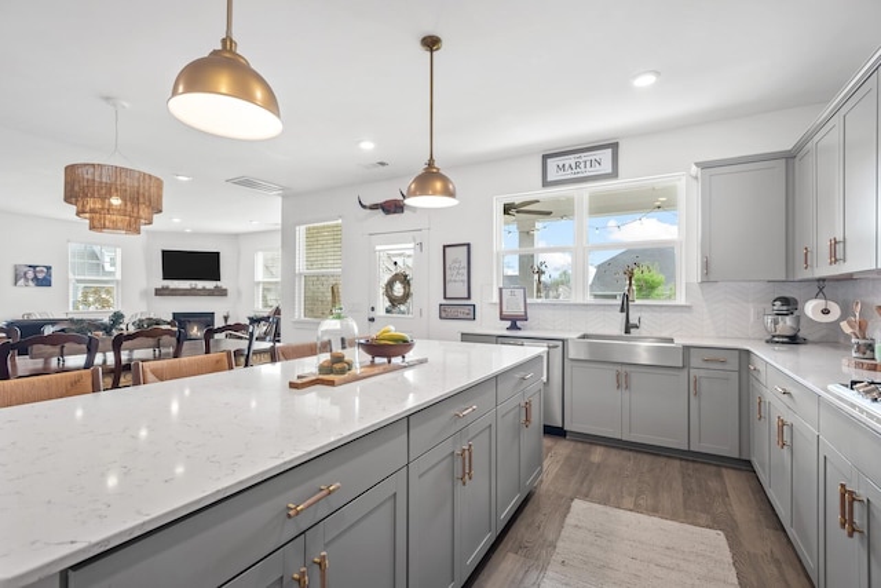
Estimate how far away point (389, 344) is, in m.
2.01
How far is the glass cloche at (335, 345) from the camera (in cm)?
186.1
